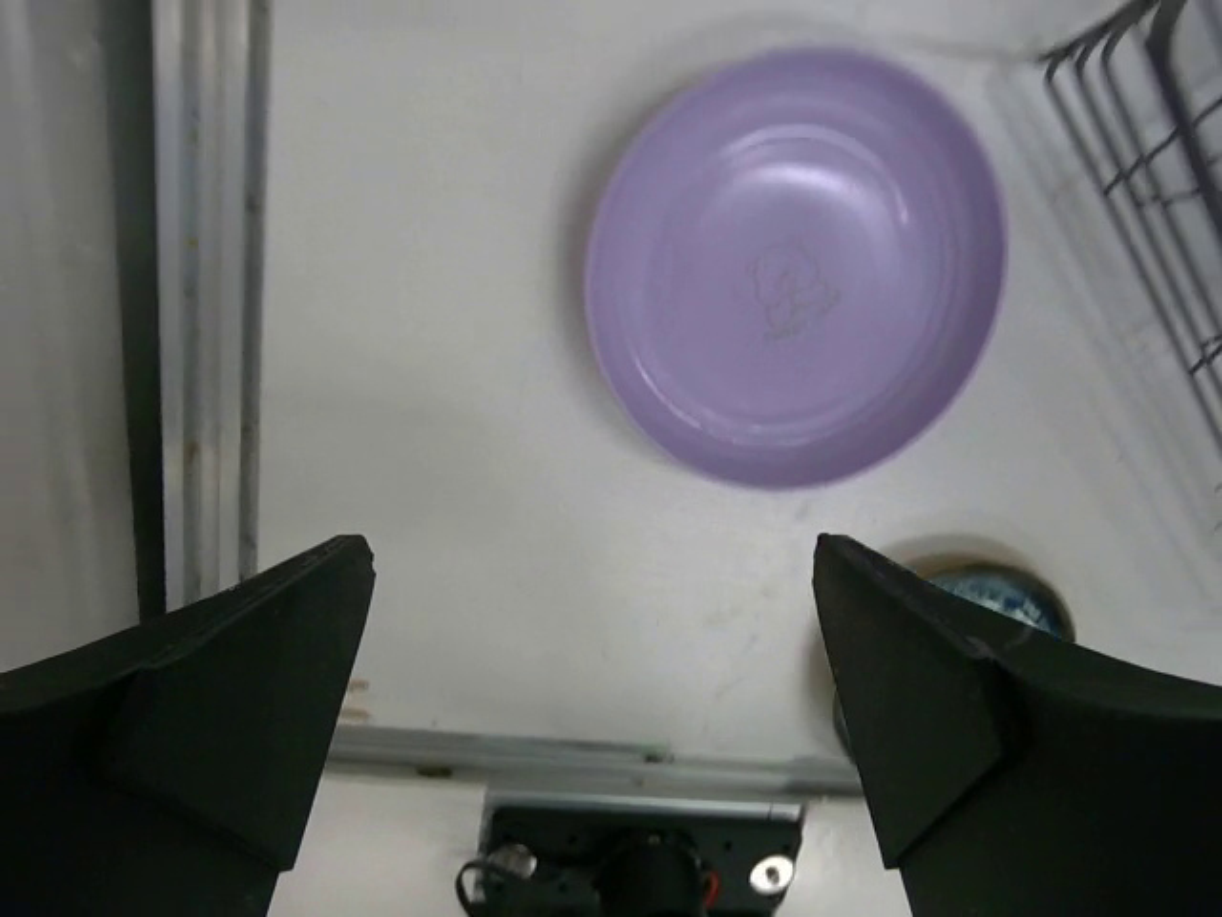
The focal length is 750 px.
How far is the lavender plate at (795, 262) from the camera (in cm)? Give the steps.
Physical span ≈ 19.7 cm
Edge pixels: (796, 50), (796, 486)
Apparent span = 486 - 50 = 436 px
Depth = focal length * physical span / apparent span = 750 * 19.7 / 436 = 33.9 cm
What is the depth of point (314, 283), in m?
0.34
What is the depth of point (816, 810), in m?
0.48
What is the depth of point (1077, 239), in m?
0.37
